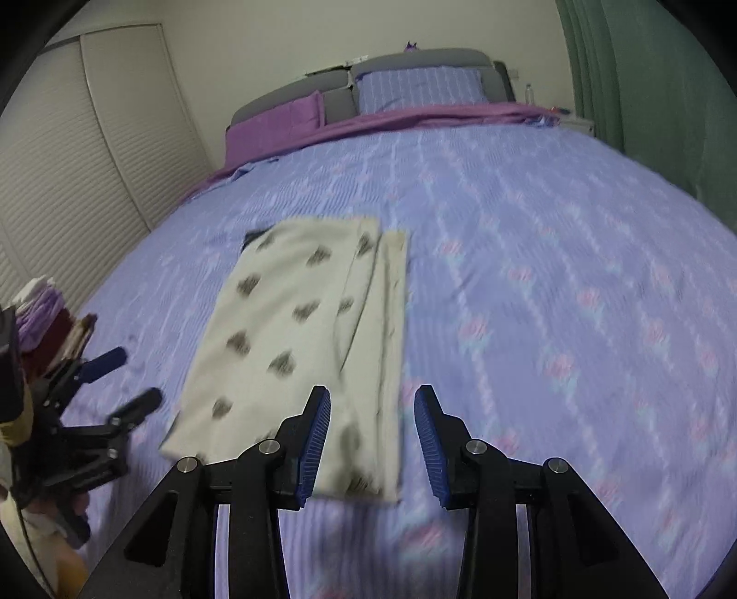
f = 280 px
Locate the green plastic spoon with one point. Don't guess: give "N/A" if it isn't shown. N/A
